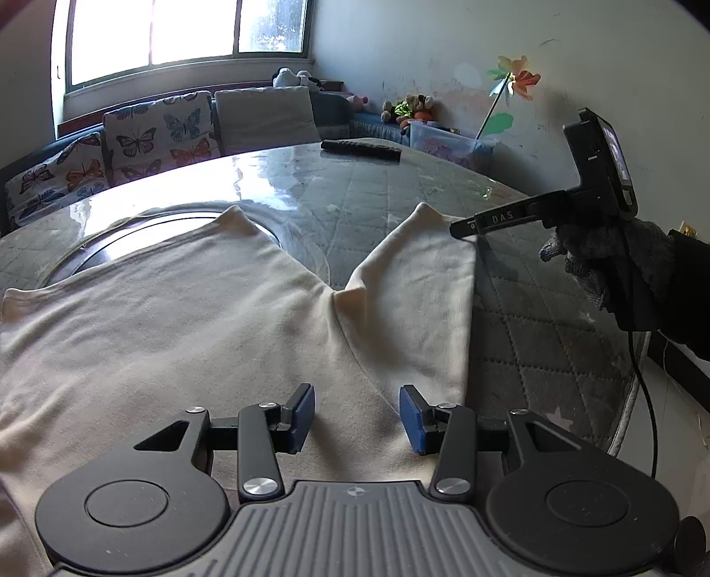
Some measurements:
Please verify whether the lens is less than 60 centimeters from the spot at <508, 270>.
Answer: yes
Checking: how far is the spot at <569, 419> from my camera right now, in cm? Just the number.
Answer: 17.7
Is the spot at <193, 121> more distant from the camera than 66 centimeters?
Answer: yes
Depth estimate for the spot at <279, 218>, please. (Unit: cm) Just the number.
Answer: 34.7
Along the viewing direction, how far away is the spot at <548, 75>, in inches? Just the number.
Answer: 40.9
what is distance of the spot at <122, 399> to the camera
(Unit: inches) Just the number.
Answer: 6.0
